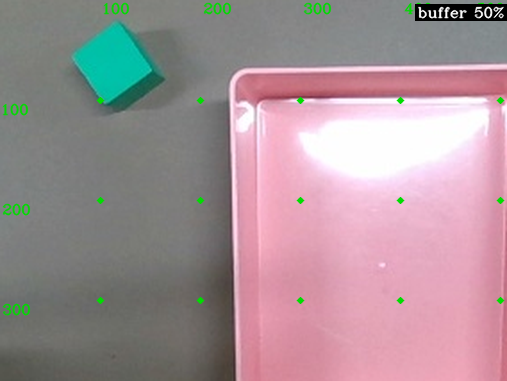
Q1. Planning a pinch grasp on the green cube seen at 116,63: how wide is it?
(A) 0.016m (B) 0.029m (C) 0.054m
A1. C

